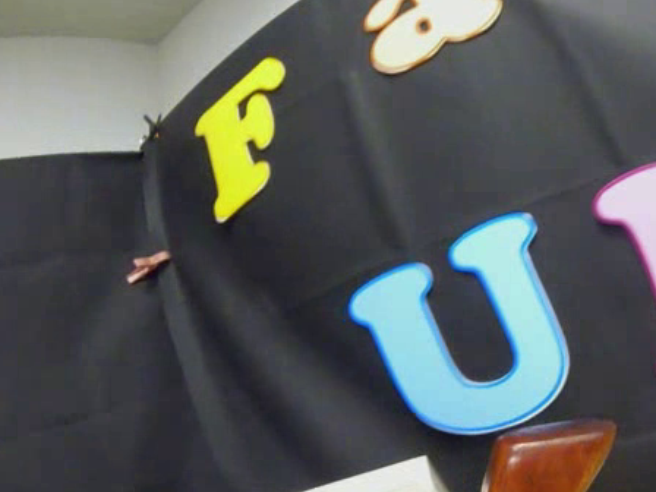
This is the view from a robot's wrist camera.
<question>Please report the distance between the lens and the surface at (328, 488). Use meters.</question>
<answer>Looks like 0.368 m.</answer>
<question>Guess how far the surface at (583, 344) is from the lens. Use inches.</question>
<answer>Roughly 21.2 in from the viewpoint.</answer>
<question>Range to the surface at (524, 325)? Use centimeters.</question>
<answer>Depth: 59.8 cm.</answer>
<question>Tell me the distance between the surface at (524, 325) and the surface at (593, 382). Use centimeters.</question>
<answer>I get 13.4 cm.</answer>
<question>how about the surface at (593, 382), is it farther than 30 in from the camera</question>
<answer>no</answer>
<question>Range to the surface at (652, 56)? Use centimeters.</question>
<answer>It's about 48.7 cm away.</answer>
